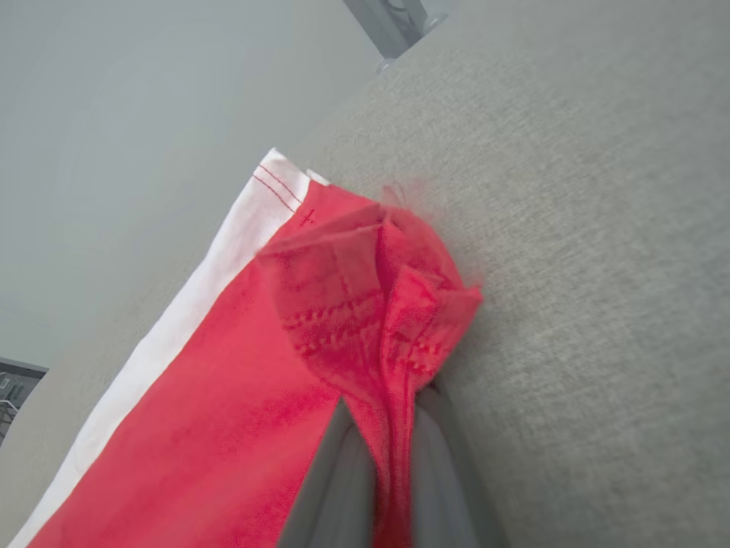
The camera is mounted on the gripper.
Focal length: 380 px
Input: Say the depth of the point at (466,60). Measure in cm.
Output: 17.0
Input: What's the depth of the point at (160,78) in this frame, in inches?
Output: 18.5
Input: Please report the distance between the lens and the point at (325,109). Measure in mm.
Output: 522
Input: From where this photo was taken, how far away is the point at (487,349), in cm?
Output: 9.6
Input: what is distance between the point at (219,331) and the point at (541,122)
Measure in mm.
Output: 145
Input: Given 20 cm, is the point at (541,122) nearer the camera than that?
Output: Yep.
